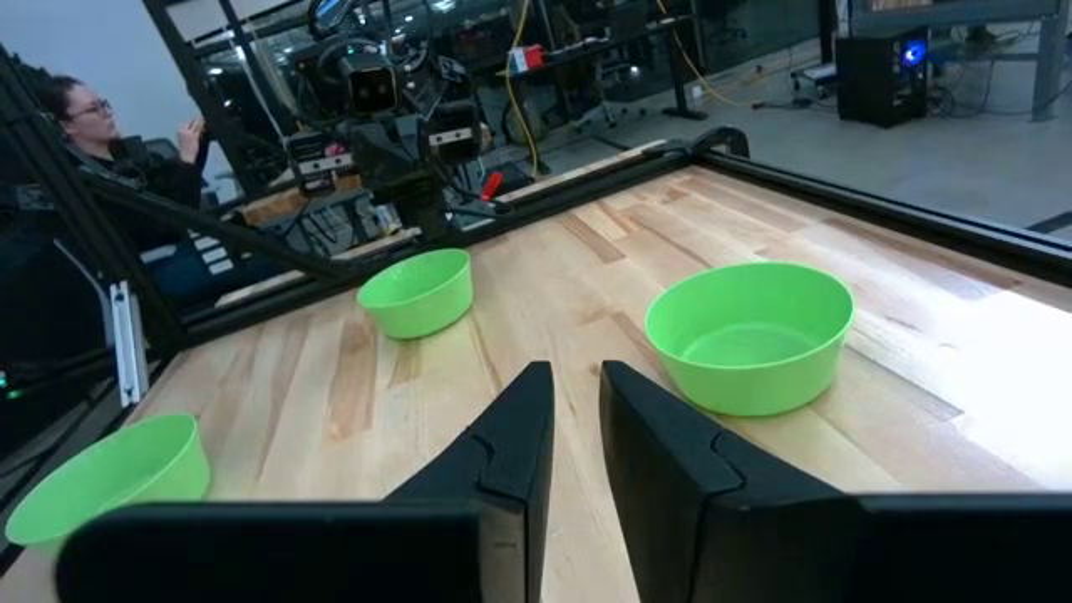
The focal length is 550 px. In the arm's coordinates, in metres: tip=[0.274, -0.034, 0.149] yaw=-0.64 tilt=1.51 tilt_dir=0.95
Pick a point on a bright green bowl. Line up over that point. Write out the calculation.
Bright green bowl: pixel (432, 295)
Spot straight below the gripper: below the picture
Error right in the picture ≈ -0.144 m
Error up in the picture ≈ 0.364 m
Picture right, in the arm's axes = (cos(yaw), sin(yaw)) = (cos(-0.64), sin(-0.64)) = (0.802, -0.597)
Picture up, in the arm's axes = (-sin(yaw), cos(yaw)) = (0.597, 0.802)
Move = error right × picture right + error up × picture up = -0.144 × (0.802, -0.597) + 0.364 × (0.597, 0.802) = (0.102, 0.378) m
Target = tip + move = (0.274, -0.034) + (0.102, 0.378) = (0.376, 0.344) m
Length of the move = √(0.102² + 0.378²) = 0.392 m
Lined up to begin with (within 0.02 m)? 0.392 ≥ 0.02, so no
